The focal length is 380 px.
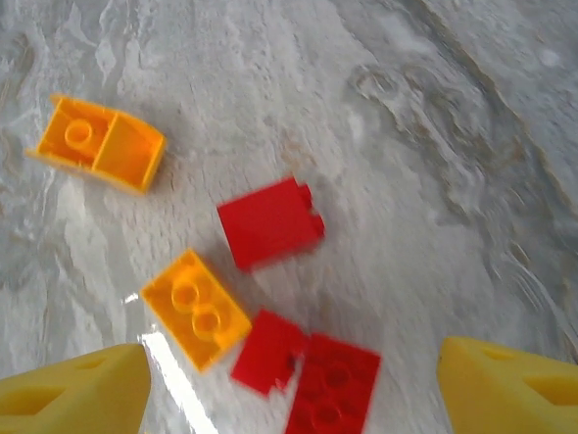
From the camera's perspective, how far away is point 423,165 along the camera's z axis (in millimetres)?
204

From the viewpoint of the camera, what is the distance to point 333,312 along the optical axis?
0.19 metres

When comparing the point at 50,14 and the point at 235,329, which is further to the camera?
the point at 50,14

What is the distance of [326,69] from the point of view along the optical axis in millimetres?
221

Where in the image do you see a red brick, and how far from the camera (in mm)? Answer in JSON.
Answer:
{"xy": [269, 222], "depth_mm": 172}

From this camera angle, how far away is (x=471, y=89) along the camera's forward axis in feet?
0.69

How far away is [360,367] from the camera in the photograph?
16.3 centimetres

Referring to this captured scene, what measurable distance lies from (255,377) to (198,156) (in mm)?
122

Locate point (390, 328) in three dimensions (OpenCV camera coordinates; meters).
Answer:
(0.049, 0.055, 0.187)

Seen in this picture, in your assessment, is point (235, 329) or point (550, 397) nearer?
point (550, 397)

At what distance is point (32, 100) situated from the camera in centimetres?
23.2

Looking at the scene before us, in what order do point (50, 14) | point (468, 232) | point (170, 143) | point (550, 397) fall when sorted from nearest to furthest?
point (550, 397) → point (468, 232) → point (170, 143) → point (50, 14)

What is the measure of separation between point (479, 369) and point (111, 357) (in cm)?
7.6

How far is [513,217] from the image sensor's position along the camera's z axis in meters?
0.19

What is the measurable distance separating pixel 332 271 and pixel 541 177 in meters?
0.12

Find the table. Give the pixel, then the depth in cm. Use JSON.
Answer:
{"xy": [434, 124], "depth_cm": 20.8}

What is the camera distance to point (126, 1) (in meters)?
0.24

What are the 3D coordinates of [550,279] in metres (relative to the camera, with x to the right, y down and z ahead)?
(0.128, 0.031, 0.186)
